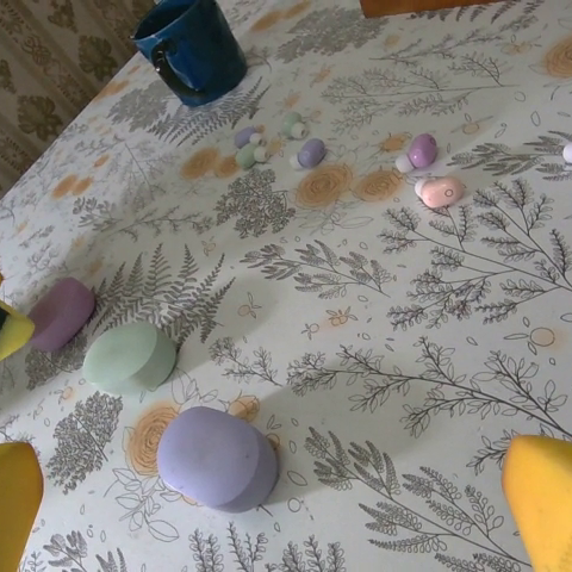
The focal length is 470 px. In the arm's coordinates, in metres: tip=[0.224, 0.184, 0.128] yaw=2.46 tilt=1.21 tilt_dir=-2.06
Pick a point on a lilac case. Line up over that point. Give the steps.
Lilac case: pixel (216, 459)
Spot straight below the gripper: (417, 564)
Gap right in the image ≈ -0.072 m
Gap up in the image ≈ 0.044 m
Image right, in the arm's axes = (cos(yaw), sin(yaw)) = (cos(2.46), sin(2.46)) = (-0.777, 0.630)
Image up, in the arm's axes = (-sin(yaw), cos(yaw)) = (-0.630, -0.777)
Move = gap right · image right + gap up · image up = -0.072 · (-0.777, 0.630) + 0.044 · (-0.630, -0.777) = (0.028, -0.080) m
New position = tip + move = (0.224, 0.184) + (0.028, -0.080) = (0.252, 0.104) m
Distance to move = √(0.028² + (-0.080)²) = 0.085 m
Lined up to begin with (within 0.02 m)? 0.085 ≥ 0.02, so no
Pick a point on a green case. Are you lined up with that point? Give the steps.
Green case: pixel (129, 355)
Spot straight below the gripper: (417, 564)
Gap right in the image ≈ -0.138 m
Gap up in the image ≈ 0.119 m
Image right, in the arm's axes = (cos(yaw), sin(yaw)) = (cos(2.46), sin(2.46)) = (-0.777, 0.630)
Image up, in the arm's axes = (-sin(yaw), cos(yaw)) = (-0.630, -0.777)
Move = gap right · image right + gap up · image up = -0.138 · (-0.777, 0.630) + 0.119 · (-0.630, -0.777) = (0.032, -0.179) m
New position = tip + move = (0.224, 0.184) + (0.032, -0.179) = (0.256, 0.005) m
Distance to move = √(0.032² + (-0.179)²) = 0.182 m
Lined up (within 0.02 m)? 0.182 ≥ 0.02, so no
